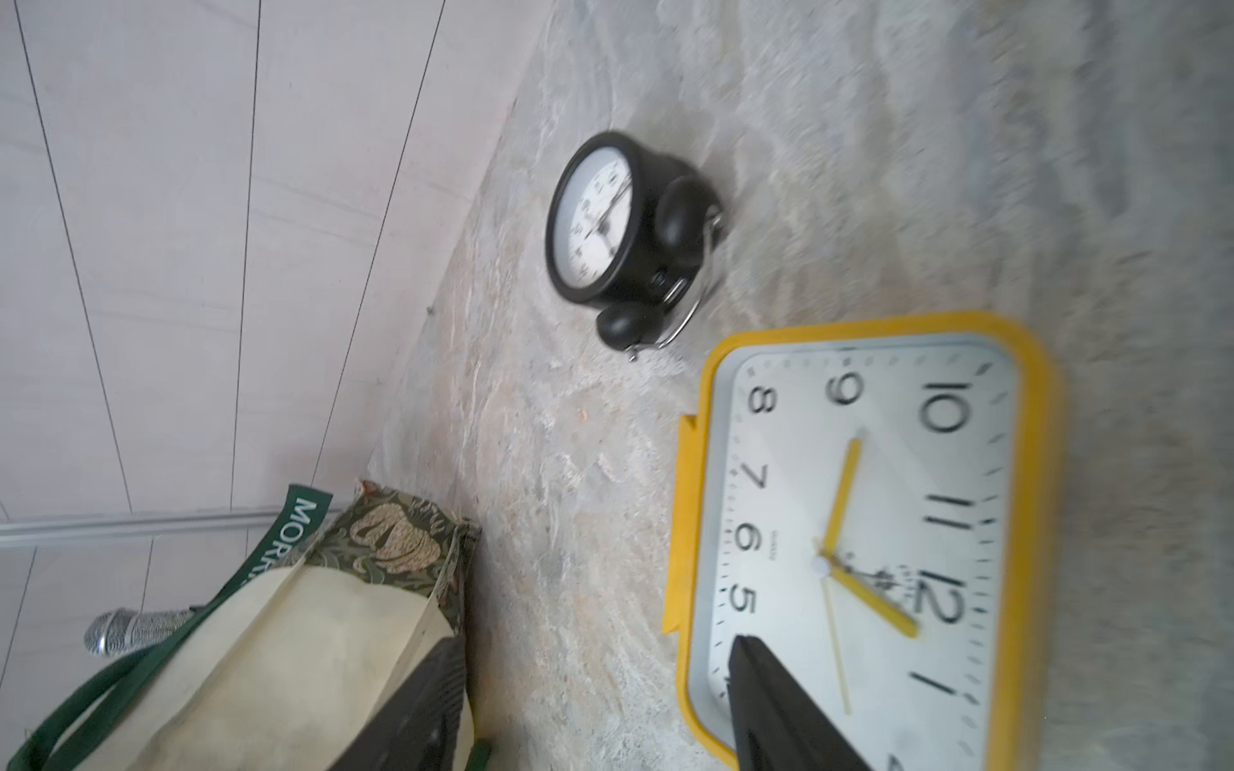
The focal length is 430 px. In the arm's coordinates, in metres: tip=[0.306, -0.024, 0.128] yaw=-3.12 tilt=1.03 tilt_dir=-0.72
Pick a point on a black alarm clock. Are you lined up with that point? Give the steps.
Black alarm clock: pixel (632, 231)
Going straight down, the gripper lands at: (830, 580)
Offset right in the image ≈ -0.061 m
Offset up in the image ≈ 0.143 m
Image right, in the arm's axes = (cos(yaw), sin(yaw)) = (cos(-3.12), sin(-3.12)) = (-1.000, -0.022)
Image up, in the arm's axes = (-sin(yaw), cos(yaw)) = (0.022, -1.000)
Move = offset right × image right + offset up × image up = -0.061 × (-1.000, -0.022) + 0.143 × (0.022, -1.000) = (0.064, -0.142) m
New position = tip + move = (0.306, -0.024) + (0.064, -0.142) = (0.370, -0.166) m
Distance to move = √(0.064² + (-0.142)²) = 0.156 m
Lined up (within 0.02 m)? 0.156 ≥ 0.02, so no
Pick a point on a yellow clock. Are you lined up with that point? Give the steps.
Yellow clock: pixel (871, 445)
Going straight down, the gripper lands at: (830, 580)
Offset right in the image ≈ 0.017 m
Offset up in the image ≈ 0.048 m
Image right, in the arm's axes = (cos(yaw), sin(yaw)) = (cos(-3.12), sin(-3.12)) = (-1.000, -0.022)
Image up, in the arm's axes = (-sin(yaw), cos(yaw)) = (0.022, -1.000)
Move = offset right × image right + offset up × image up = 0.017 × (-1.000, -0.022) + 0.048 × (0.022, -1.000) = (-0.016, -0.048) m
New position = tip + move = (0.306, -0.024) + (-0.016, -0.048) = (0.290, -0.072) m
Distance to move = √((-0.016)² + (-0.048)²) = 0.051 m
Lined up (within 0.02 m)? 0.051 ≥ 0.02, so no
